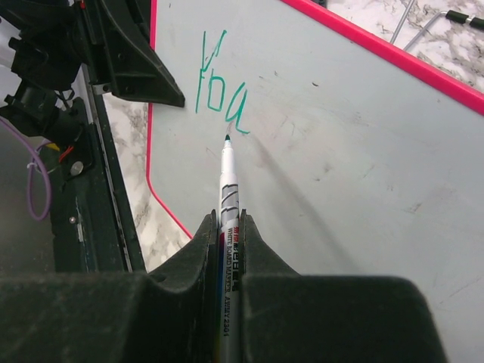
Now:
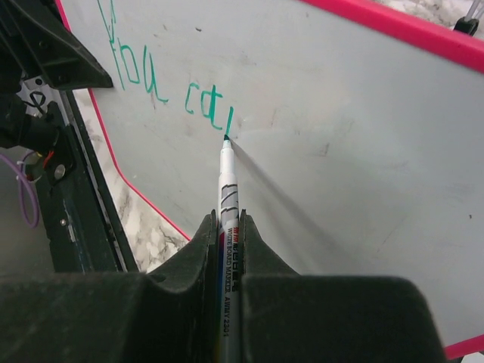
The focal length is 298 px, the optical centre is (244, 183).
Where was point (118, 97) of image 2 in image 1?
[185, 117]
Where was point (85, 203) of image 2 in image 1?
[99, 204]
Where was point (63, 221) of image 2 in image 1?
[72, 219]
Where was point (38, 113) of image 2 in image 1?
[62, 106]
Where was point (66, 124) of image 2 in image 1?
[90, 122]
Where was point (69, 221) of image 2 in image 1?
[79, 220]
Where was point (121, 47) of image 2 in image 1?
[212, 77]
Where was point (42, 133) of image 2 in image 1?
[66, 127]
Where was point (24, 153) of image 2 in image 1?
[40, 144]
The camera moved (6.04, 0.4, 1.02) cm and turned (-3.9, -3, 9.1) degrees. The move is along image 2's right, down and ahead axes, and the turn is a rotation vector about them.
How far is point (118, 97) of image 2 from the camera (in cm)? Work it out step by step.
Match in image 1: (185, 117)
Lens distortion: small
With the camera's turn undone = (185, 117) rotated by (3.9, 3, -9.1) degrees = (189, 105)
Parallax in x = 189 - 118 = 71 px
Pixels from centre = 189 - 244 = -55 px
Depth = (focal length · move right - pixels from centre · move ahead) / parallax = (298 · 6.04 - (-55) · 1.02) / 71 = (1799.92 - (-56.1)) / 71 = 1856.02 / 71 = 26.1 cm
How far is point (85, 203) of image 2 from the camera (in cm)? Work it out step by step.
Match in image 1: (99, 204)
Lens distortion: small
With the camera's turn undone = (99, 204) rotated by (3.9, 3, -9.1) degrees = (122, 204)
Parallax in x = 122 - 85 = 37 px
Pixels from centre = 122 - 244 = -122 px
Depth = (focal length · move right - pixels from centre · move ahead) / parallax = (298 · 6.04 - (-122) · 1.02) / 37 = (1799.92 - (-124.44)) / 37 = 1924.36 / 37 = 52.0 cm
